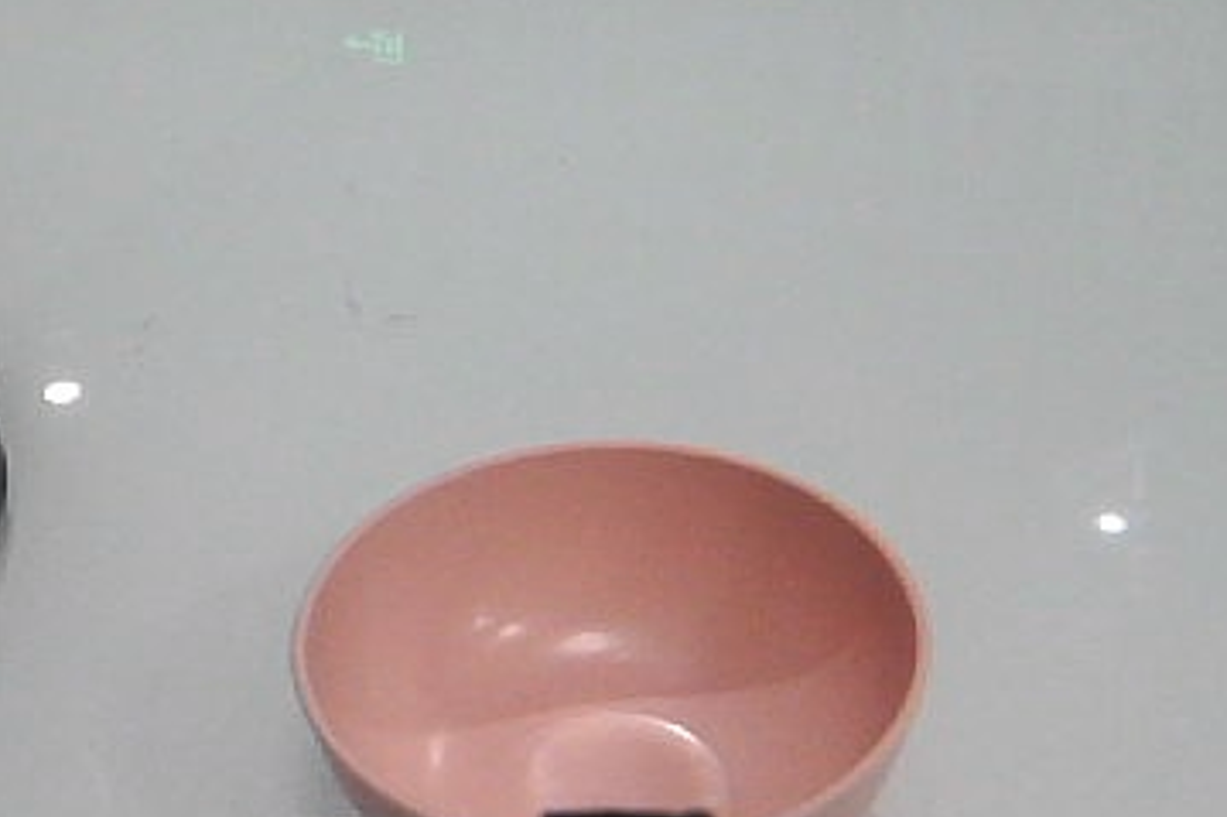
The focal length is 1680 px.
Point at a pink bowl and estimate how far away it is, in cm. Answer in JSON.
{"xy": [603, 627], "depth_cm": 41.3}
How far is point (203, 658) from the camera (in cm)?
44.6
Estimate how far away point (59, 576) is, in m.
0.478
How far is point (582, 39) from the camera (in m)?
0.789
